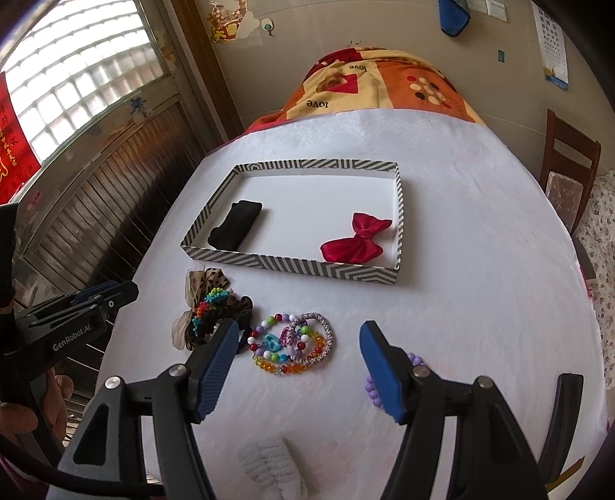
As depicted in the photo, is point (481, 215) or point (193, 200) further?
point (193, 200)

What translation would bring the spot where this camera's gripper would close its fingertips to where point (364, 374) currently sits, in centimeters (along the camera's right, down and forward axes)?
(7.1, 8.2, 9.3)

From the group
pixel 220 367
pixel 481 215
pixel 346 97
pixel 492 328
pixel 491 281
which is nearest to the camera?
pixel 220 367

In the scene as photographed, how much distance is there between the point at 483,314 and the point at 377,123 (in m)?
0.42

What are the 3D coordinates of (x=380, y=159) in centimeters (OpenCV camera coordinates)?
(16.3, -20.3, 40.8)

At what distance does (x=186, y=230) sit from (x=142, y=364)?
262 millimetres

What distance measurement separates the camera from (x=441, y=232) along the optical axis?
0.30m

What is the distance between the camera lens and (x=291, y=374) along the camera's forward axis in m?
0.24

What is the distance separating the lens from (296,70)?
0.61 metres

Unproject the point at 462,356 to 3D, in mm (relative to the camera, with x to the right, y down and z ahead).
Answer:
(187, 106, 201)

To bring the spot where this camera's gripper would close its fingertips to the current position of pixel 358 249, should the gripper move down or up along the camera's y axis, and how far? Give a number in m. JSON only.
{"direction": "up", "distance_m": 0.054}

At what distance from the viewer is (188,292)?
296 millimetres

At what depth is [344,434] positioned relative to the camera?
0.19 metres

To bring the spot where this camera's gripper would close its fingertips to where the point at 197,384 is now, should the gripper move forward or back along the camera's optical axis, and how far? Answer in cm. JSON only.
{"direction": "back", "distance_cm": 6.1}

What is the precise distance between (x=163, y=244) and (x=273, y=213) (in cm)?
23.5

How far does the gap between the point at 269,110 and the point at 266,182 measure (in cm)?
52.9

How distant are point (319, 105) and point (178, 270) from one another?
495 mm

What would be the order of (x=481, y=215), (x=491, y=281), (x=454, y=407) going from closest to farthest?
(x=454, y=407) < (x=491, y=281) < (x=481, y=215)

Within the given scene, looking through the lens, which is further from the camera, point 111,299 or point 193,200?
point 193,200

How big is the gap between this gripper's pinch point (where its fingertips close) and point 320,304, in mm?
155

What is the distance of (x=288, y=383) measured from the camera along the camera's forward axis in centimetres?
23.4

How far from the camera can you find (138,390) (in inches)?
2.44

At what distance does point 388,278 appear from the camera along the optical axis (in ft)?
0.86

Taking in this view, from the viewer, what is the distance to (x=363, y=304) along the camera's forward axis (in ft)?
0.88

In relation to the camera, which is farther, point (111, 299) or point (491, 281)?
point (491, 281)

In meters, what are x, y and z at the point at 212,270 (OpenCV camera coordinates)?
(-0.123, 0.011, 0.328)

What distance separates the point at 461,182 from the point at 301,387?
1.438 feet
